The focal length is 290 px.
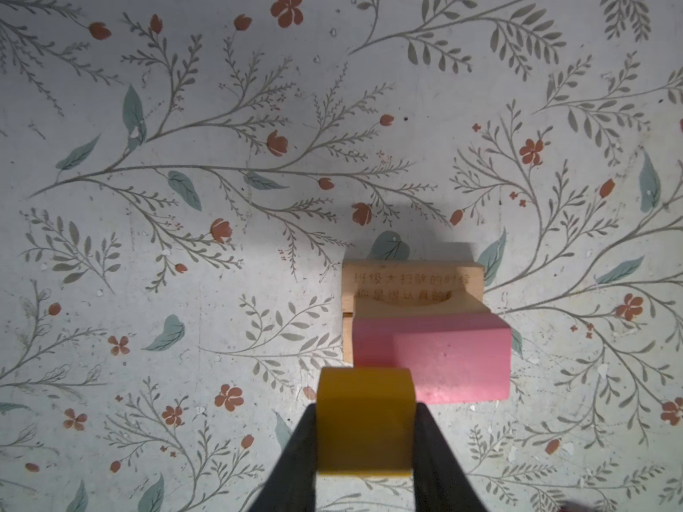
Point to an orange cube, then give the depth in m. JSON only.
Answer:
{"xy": [363, 425], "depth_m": 0.086}

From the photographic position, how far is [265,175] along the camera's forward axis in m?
0.158

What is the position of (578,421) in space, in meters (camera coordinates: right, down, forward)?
(0.151, 0.098, 0.169)

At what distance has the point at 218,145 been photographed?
0.157 meters

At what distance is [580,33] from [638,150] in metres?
0.067

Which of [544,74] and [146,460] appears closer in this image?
[544,74]

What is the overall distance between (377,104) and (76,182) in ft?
0.534

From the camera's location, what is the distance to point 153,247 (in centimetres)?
16.7

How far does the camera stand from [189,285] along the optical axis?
0.556ft

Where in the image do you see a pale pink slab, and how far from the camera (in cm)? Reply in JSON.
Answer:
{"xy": [442, 359], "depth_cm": 10.5}

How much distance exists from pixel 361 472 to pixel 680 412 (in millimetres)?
225

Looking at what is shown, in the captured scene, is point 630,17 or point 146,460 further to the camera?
point 146,460

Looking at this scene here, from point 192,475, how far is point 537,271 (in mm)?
241

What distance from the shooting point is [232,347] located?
17.4 cm

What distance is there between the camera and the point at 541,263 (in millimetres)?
156

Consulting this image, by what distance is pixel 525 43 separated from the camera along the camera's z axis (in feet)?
0.458

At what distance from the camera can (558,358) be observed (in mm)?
164

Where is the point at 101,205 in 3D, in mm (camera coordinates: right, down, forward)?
(-127, -26, 165)
